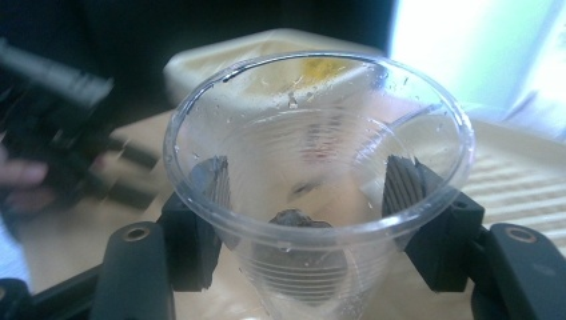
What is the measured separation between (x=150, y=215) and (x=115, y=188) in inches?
2.12

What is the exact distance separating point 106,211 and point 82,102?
122 millimetres

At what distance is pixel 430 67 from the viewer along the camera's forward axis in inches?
66.33

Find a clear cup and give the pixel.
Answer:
[319,194]

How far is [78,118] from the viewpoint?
0.832 ft

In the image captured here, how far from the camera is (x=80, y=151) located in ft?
0.940

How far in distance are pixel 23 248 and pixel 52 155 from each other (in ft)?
0.338

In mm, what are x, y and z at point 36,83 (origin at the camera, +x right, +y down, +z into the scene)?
(-198, -62, 232)

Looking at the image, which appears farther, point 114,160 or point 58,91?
point 114,160

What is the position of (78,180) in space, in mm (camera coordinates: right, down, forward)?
(-178, 18, 251)

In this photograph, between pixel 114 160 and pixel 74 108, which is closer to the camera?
pixel 74 108

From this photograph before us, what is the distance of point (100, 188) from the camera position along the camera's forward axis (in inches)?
10.24

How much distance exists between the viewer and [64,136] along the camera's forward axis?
256 mm

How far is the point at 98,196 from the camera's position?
259 mm

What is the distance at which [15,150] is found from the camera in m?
0.235

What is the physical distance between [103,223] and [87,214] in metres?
0.028

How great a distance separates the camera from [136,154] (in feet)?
1.123
